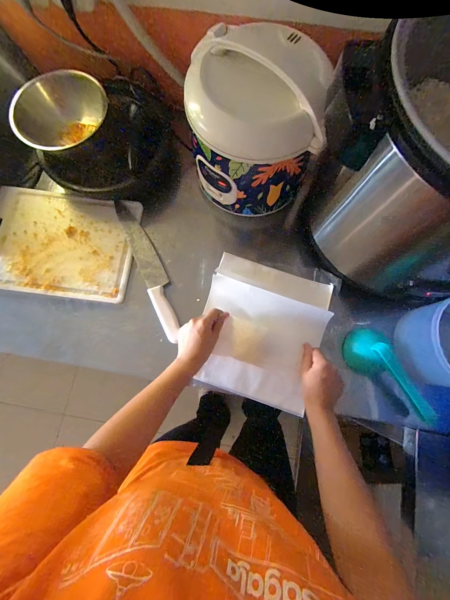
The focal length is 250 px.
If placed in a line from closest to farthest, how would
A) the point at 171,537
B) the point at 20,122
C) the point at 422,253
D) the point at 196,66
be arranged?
the point at 171,537 < the point at 196,66 < the point at 422,253 < the point at 20,122

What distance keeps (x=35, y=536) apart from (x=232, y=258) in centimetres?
48.9

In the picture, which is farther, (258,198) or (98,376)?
(98,376)

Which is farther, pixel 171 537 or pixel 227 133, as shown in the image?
pixel 227 133

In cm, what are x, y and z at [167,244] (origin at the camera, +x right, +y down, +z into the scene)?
(-13.3, -12.8, 58.0)

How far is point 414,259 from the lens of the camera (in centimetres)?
44.7

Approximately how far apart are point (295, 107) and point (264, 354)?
42.1 cm

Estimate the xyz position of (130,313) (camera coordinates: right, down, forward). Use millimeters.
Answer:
(-207, 30, 550)

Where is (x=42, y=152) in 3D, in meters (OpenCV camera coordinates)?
(-0.389, -0.314, 0.534)

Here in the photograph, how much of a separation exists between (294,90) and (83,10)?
40.3 centimetres

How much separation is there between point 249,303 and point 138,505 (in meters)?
0.366

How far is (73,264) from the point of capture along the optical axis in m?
0.551

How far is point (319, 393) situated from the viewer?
43.4 cm

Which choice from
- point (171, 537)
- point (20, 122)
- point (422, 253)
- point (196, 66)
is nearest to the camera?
point (171, 537)

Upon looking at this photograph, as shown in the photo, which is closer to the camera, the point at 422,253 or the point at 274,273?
the point at 422,253

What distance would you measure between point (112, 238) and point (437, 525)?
2.991 ft

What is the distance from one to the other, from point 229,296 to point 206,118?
317 millimetres

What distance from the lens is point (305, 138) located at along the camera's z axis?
394mm

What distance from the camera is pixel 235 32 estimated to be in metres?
0.384

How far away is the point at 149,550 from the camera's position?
18.4 centimetres

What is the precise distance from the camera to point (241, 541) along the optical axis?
225 millimetres

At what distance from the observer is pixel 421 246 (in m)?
0.434

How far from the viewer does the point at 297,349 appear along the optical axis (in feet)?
1.639
